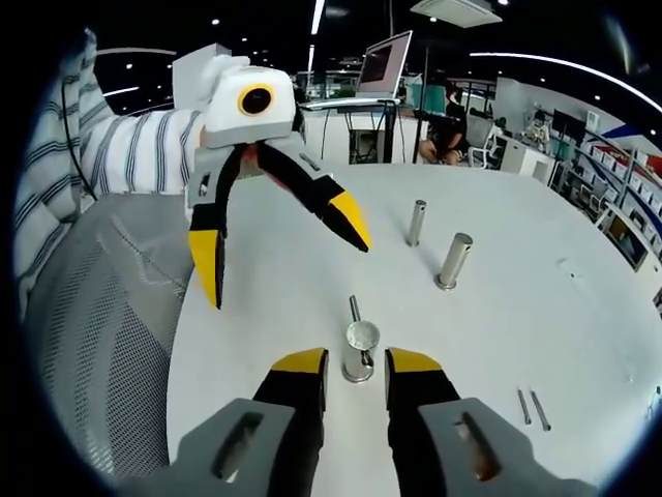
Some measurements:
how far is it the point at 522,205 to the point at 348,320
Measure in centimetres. 54.2 centimetres.
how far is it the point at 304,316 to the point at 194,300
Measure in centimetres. 13.5 centimetres.
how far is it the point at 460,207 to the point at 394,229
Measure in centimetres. 17.3 centimetres.
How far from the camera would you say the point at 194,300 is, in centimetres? 20.6 centimetres.
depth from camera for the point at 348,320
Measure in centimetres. 19.8 centimetres.
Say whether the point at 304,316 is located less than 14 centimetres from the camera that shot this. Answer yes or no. No.
